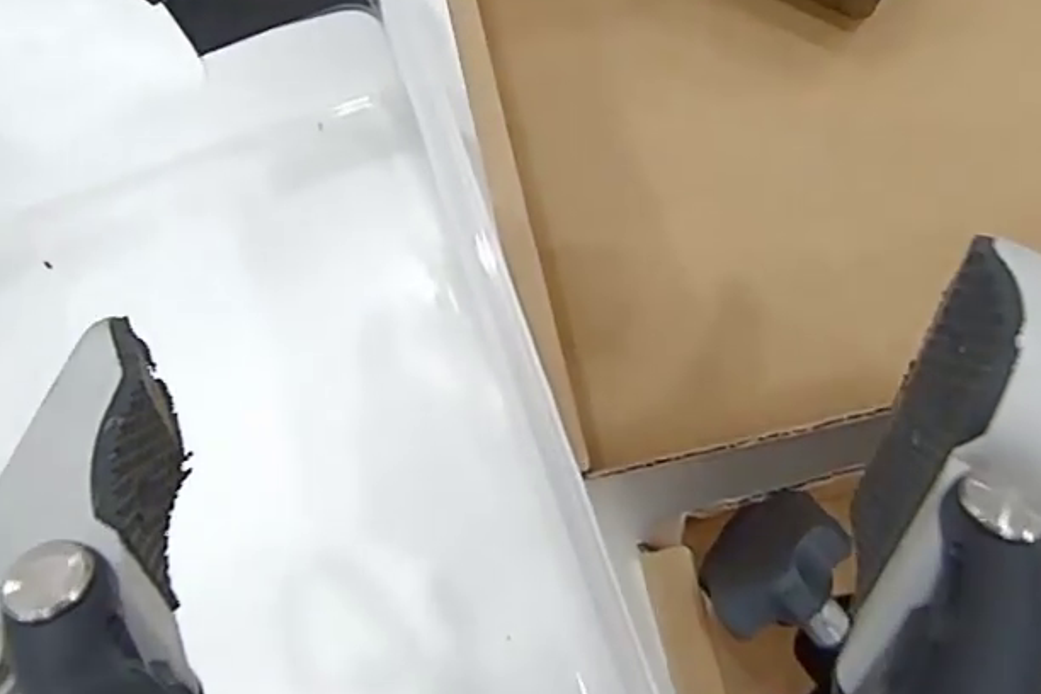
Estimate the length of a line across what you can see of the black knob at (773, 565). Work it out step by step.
True span ~ 2.7 cm
Edges: (769, 625), (780, 491)
Apparent span = sqrt((780 - 769)**2 + (625 - 491)**2) = 134 px
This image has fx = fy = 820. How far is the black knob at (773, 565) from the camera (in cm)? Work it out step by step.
Depth = focal length * true span / apparent span = 820 * 2.7 / 134 = 16.5 cm
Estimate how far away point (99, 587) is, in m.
0.08
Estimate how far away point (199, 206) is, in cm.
26.9
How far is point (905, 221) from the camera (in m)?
0.26
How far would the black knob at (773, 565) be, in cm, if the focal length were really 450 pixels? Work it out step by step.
Depth = focal length * true span / apparent span = 450 * 2.7 / 134 = 9.1 cm
